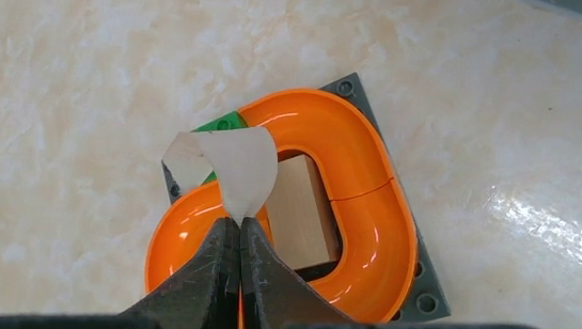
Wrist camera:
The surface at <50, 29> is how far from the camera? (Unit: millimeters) 349
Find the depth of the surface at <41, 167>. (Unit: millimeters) 326
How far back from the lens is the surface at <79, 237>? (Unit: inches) 11.9
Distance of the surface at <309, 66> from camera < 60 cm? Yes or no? yes
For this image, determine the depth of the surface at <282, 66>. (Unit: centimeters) 27.3
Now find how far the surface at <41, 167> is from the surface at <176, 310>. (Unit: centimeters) 30.1
